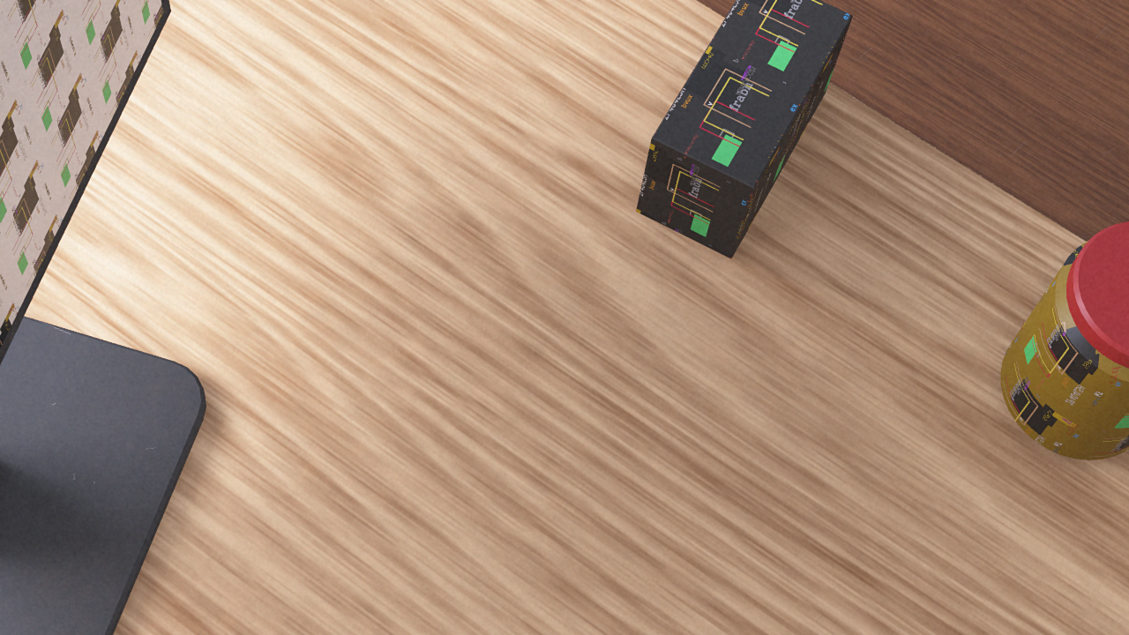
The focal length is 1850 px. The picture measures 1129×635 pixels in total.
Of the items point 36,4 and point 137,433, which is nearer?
point 36,4

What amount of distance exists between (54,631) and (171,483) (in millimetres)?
96

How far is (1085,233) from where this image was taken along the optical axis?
1.924 meters

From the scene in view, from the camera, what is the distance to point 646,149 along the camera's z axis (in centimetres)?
109.5

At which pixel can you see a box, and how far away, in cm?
(740, 118), 101.1 cm

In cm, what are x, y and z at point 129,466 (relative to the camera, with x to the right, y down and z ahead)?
(-22.9, 7.9, 97.3)

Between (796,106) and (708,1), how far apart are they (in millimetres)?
1030

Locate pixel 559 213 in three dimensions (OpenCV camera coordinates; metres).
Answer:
(-0.003, -0.060, 1.071)

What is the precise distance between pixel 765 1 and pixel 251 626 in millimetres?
445

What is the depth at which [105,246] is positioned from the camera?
1.041m

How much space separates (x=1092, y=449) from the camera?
100.5cm

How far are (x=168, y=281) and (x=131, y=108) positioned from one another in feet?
0.384

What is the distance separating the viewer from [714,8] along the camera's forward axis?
201.8 centimetres

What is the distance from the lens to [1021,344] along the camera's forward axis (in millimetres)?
1001

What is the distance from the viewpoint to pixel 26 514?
3.141ft

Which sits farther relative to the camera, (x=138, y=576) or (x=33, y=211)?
(x=138, y=576)

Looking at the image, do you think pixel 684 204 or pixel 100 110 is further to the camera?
pixel 684 204

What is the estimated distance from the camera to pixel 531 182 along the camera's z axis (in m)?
1.079
